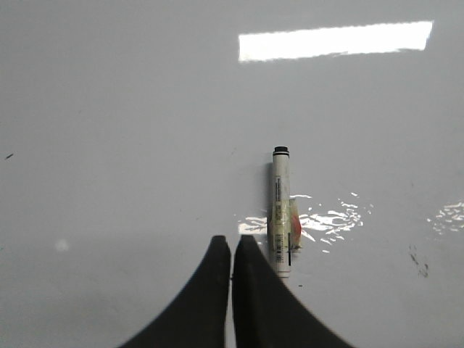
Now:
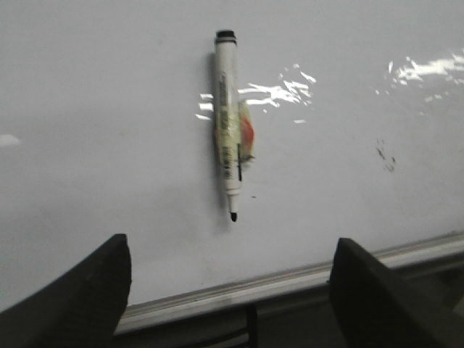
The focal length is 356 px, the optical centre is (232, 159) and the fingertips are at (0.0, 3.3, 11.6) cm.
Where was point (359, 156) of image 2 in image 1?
[394, 259]
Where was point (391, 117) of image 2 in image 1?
[421, 227]
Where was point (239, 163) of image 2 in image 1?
[289, 250]
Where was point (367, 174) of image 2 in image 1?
[403, 277]
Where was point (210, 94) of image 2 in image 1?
[267, 194]
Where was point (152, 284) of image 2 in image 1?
out of view
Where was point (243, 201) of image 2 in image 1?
[292, 287]
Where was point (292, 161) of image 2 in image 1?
[334, 256]
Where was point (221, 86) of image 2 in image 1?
[276, 186]
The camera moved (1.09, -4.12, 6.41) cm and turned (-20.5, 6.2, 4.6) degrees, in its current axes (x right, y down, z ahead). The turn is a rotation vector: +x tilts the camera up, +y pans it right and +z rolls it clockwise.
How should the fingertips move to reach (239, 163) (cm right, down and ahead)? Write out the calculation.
Match in image 1: (289, 250)
Lens distortion: small
With the camera's turn undone = (289, 250) rotated by (20.5, -6.2, -4.6) degrees = (251, 117)
Parallax in y = 117 - 163 = -46 px
Pixels from centre = 117 - 159 = -42 px
Depth = (focal length · move down - pixels from centre · move ahead) / parallax = (356 · (-4.12) - (-42) · 6.41) / (-46) = (-1466.72 - (-269.22)) / (-46) = -1197.5 / (-46) = 26.0 cm
Right of the camera = (x - centre x) · depth / focal length = (239 - 232) · 26.0 / 356 = 0.5 cm
Down from the camera = (y - centre y) · depth / focal length = (163 - 159) · 26.0 / 356 = 0.3 cm
From the fingertips = (right, down, depth) - fingertips = (0.5, 0.3, 26.0) - (0.0, 3.3, 11.6) = (0.5, -3.0, 14.4) cm
If I closed now, would that point be between the fingertips? no
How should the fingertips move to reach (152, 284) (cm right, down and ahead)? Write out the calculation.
Match in image 1: out of view, so can't triangulate
Estimated depth ≈ 28.5 cm
Right of the camera = (x - centre x) · depth / focal length = (152 - 232) · 28.5 / 356 = -6.4 cm
Down from the camera = (y - centre y) · depth / focal length = (284 - 159) · 28.5 / 356 = 10.0 cm
From the fingertips = (right, down, depth) - fingertips = (-6.4, 10.0, 28.5) - (0.0, 3.3, 11.6) = (-6.4, 6.7, 16.9) cm
If I closed now, would that point be between the fingertips? no
